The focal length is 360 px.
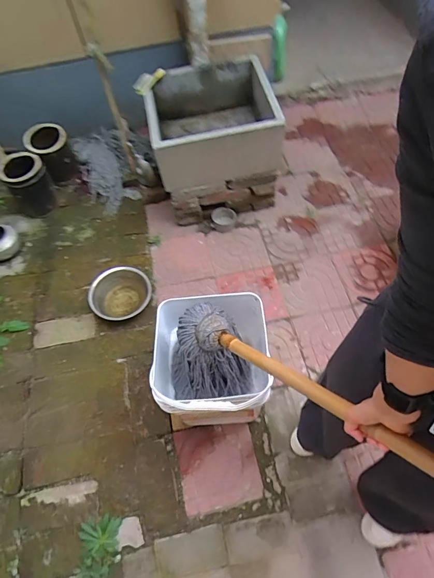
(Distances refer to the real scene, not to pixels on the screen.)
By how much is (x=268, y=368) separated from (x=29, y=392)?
94.6 centimetres

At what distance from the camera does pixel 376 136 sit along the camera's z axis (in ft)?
6.30

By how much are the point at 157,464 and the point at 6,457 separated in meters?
0.50

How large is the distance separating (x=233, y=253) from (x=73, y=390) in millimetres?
835

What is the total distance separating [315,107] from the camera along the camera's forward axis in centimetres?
199.3

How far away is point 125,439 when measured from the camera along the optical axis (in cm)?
117.3

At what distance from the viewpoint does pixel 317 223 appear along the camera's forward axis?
5.369ft

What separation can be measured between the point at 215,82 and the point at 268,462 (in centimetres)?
151.4

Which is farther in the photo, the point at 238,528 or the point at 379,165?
the point at 379,165

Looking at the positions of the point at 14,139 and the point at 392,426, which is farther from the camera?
the point at 14,139

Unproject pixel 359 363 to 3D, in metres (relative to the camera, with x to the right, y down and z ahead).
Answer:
(0.237, 0.125, 0.599)

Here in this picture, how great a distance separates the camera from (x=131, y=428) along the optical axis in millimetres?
1195

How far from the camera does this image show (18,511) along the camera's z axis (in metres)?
1.09

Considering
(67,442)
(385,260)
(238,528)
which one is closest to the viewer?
(238,528)

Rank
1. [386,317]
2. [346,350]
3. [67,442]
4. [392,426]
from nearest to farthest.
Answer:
[386,317] < [392,426] < [346,350] < [67,442]

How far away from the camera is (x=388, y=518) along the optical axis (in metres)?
0.96

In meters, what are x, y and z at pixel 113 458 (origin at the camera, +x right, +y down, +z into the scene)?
(-0.332, 0.545, 1.149)

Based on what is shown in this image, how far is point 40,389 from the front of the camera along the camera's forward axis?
4.188 ft

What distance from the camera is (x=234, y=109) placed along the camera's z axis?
165.6 cm

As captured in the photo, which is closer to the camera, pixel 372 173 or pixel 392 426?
pixel 392 426

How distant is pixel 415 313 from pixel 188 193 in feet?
4.20

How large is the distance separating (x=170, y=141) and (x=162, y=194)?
17.65 inches

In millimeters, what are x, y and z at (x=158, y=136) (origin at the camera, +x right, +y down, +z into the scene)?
(-223, -578, 1362)
